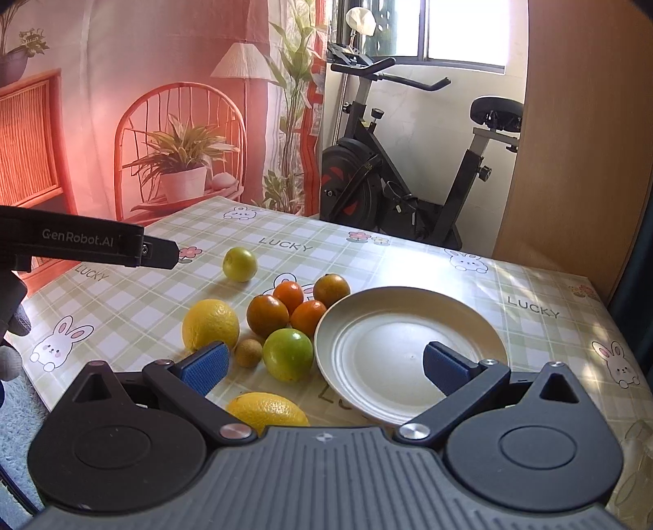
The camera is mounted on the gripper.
Distance of the cream plate at (407, 322) from the lens? Answer in inches. Roughly is fine.
Answer:
Roughly 13 in.
Distance of the spot at (128, 387) from the lens? Answer in inches. Roughly is fine.
Answer:
Roughly 3 in.
Distance of the spot at (404, 277) from the lens? Answer in inches. Roughly is fine.
Answer:
Roughly 17 in.
Distance of the spot at (325, 356) from the lens? Answer in inches. Roughly is fine.
Answer:
Roughly 11 in.
Distance of the spot at (563, 188) from the lens? Answer in inches. Roughly is fine.
Answer:
Roughly 18 in.
